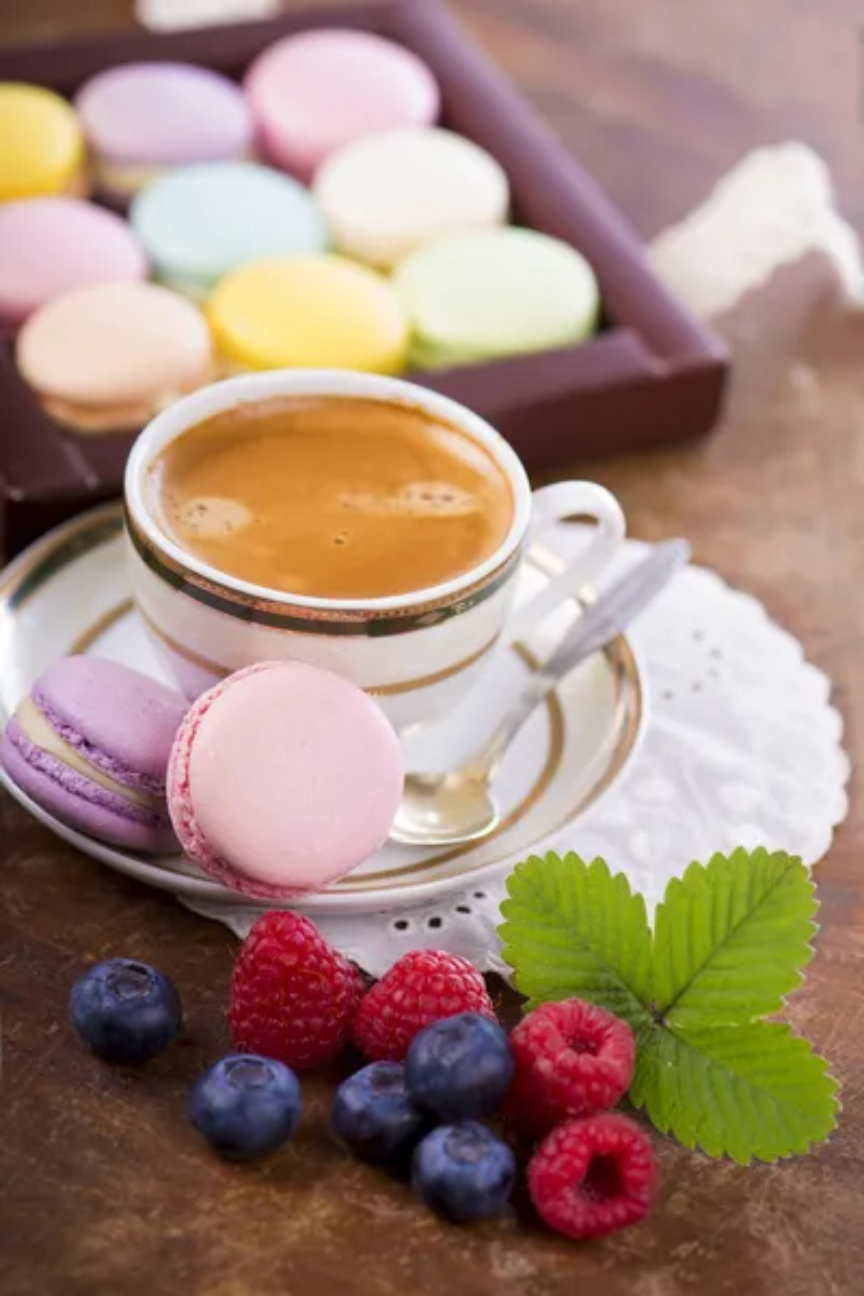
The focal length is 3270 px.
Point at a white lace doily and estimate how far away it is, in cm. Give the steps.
Position in the image: (681, 770)
Endpoints: (363, 964), (817, 672)
Apparent size = √((817 - 363)² + (964 - 672)²) = 540 px
Real size ≈ 10.8 cm
Distance from the camera = focal length × real size / apparent size = 3270 × 10.8 / 540 = 65.4 cm
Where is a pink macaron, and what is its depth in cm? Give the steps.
Position in the image: (284, 780)
Endpoints: (201, 867), (363, 694)
Apparent size = √((363 - 201)² + (867 - 694)²) = 237 px
Real size ≈ 4.3 cm
Distance from the camera = focal length × real size / apparent size = 3270 × 4.3 / 237 = 59.3 cm
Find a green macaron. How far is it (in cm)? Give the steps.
Position in the image: (495, 297)
Endpoints: (402, 305), (597, 288)
Apparent size = √((597 - 402)² + (305 - 288)²) = 196 px
Real size ≈ 4.4 cm
Distance from the camera = focal length × real size / apparent size = 3270 × 4.4 / 196 = 73.4 cm
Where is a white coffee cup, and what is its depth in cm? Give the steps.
Position in the image: (351, 629)
Endpoints: (130, 560), (592, 577)
Apparent size = √((592 - 130)² + (577 - 560)²) = 462 px
Real size ≈ 8.7 cm
Distance from the camera = focal length × real size / apparent size = 3270 × 8.7 / 462 = 61.6 cm
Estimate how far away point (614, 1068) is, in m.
0.566
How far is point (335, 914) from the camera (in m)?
0.610
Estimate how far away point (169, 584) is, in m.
0.613
